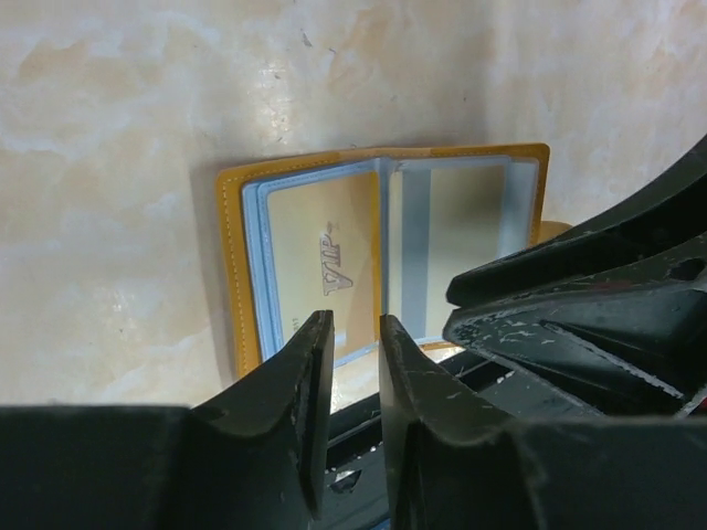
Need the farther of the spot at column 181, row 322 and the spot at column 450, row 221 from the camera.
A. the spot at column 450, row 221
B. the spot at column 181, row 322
A. the spot at column 450, row 221
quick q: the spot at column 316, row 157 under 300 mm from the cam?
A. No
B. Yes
B. Yes
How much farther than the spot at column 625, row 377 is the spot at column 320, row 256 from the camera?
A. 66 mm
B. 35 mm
B. 35 mm
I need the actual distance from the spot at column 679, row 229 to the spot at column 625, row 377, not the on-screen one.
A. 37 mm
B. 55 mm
B. 55 mm
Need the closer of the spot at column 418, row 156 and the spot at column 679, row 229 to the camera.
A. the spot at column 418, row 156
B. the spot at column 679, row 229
B. the spot at column 679, row 229
